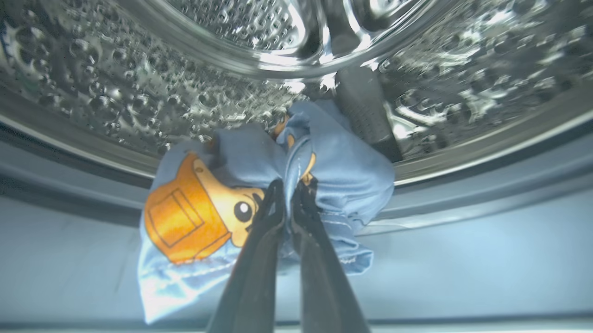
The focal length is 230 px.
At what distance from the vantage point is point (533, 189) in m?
0.119

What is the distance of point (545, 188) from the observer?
11.5cm

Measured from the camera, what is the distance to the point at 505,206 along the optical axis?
0.127 m

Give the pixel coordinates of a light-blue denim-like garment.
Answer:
[352,175]

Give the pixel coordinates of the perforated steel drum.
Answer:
[115, 97]

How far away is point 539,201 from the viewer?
117 millimetres

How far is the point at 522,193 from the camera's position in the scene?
12.2 centimetres

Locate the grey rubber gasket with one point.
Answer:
(463, 199)
